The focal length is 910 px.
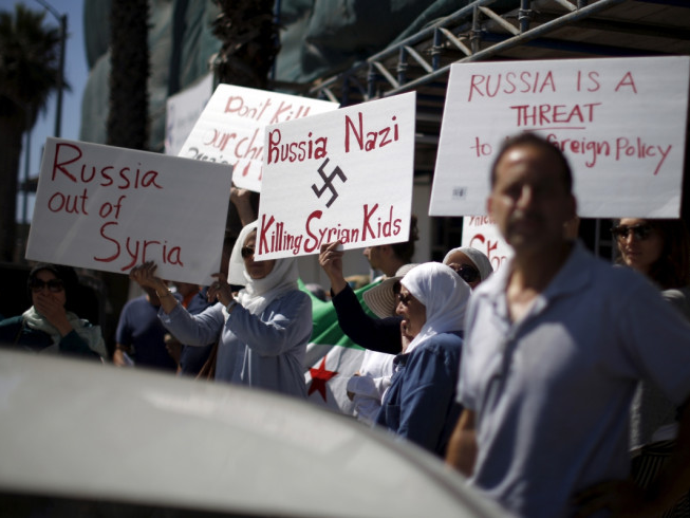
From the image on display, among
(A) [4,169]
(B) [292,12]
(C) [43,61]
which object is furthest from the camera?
(C) [43,61]

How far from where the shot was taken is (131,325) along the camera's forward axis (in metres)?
6.52

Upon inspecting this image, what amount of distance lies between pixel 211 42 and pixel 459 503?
15.9 m

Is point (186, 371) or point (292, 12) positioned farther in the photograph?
point (292, 12)

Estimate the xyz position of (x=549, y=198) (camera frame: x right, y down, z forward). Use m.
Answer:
(0.44, -0.13, 1.96)

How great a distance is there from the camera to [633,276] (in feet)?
6.24

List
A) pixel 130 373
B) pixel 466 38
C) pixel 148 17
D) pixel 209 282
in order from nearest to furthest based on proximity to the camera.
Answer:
1. pixel 130 373
2. pixel 209 282
3. pixel 466 38
4. pixel 148 17

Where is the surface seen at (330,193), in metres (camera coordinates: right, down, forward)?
(-0.07, -0.31, 4.27)

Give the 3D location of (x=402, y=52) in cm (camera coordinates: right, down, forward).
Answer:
(49, -179, 786)

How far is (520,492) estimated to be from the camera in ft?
6.36

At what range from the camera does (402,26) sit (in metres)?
9.17

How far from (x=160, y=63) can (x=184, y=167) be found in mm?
15809

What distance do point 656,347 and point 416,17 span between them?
735cm

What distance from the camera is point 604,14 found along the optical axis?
6.22m

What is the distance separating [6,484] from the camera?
1382mm

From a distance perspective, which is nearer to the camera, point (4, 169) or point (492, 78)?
point (492, 78)

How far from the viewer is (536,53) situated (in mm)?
7485

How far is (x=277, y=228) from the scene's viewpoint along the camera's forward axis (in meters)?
4.36

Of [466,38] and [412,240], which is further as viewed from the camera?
[466,38]

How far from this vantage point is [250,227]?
4.59 m

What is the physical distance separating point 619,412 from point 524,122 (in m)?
1.94

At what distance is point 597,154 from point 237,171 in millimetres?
2522

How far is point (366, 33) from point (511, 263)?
7.99 meters
